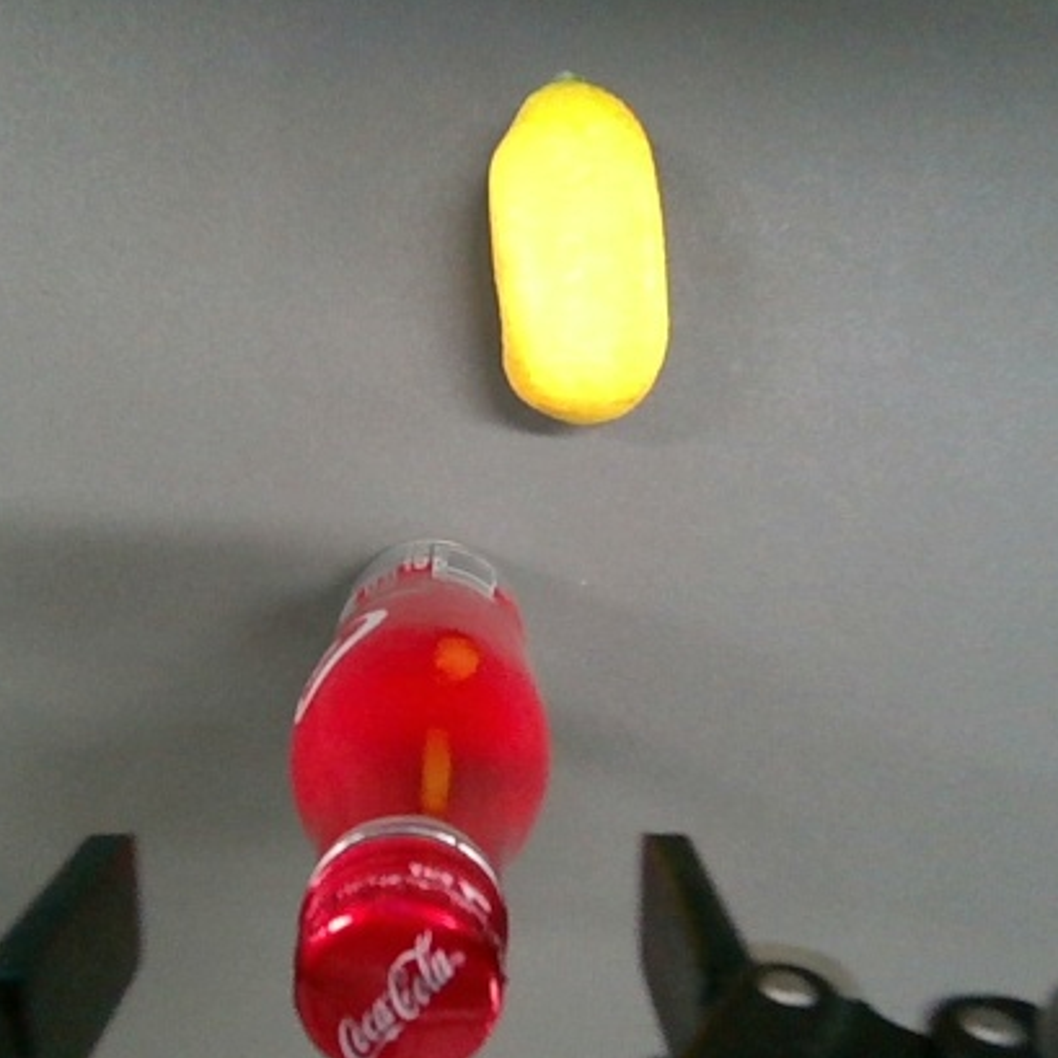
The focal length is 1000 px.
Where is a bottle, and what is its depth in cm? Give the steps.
Location: (417, 748)
Endpoints: (298, 810), (539, 810)
Size in the image = 539 − 298 = 241 px
Real size ≈ 4.4 cm
Distance = focal length × real size / size in the image = 1000 × 4.4 / 241 = 18.3 cm
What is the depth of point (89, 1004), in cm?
12.5
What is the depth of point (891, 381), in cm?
29.1
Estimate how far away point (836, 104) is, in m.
0.280
